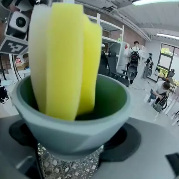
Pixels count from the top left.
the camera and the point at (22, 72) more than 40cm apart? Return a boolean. True
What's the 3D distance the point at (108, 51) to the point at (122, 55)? Around 60cm
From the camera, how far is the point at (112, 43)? Around 215cm
